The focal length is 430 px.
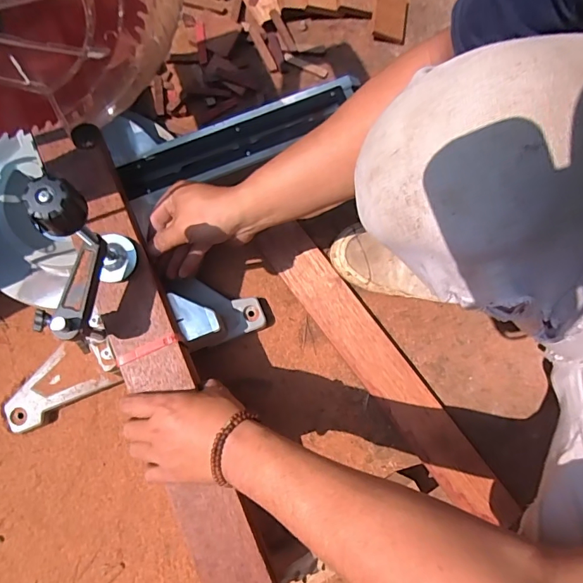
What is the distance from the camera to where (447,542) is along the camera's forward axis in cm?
25.4

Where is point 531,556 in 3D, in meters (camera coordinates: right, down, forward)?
(0.137, 0.153, 0.247)

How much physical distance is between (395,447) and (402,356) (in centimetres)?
12.2

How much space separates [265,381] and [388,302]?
0.204 metres

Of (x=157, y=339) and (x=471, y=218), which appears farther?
(x=157, y=339)

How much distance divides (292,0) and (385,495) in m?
0.672

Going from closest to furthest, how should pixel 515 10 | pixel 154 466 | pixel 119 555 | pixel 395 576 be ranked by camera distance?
pixel 395 576
pixel 515 10
pixel 154 466
pixel 119 555

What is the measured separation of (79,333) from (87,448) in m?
0.235

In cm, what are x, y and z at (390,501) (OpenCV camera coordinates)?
(6.5, 14.1, 28.3)

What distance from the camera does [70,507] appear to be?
0.505 m

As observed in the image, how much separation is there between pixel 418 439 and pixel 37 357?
50.7 centimetres

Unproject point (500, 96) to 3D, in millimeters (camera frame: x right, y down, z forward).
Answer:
(92, -86, 208)

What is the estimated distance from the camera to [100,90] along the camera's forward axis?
345 mm

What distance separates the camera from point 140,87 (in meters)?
0.379

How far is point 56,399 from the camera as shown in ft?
1.687

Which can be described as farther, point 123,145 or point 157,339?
point 123,145

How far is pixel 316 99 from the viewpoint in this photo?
574 mm

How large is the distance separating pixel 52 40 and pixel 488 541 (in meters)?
0.411

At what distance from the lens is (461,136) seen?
21.1 cm

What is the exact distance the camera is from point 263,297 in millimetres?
589

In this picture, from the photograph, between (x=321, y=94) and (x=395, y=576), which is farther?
(x=321, y=94)

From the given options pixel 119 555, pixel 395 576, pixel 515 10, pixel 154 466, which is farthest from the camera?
pixel 119 555

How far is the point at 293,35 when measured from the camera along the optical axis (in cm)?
68.1
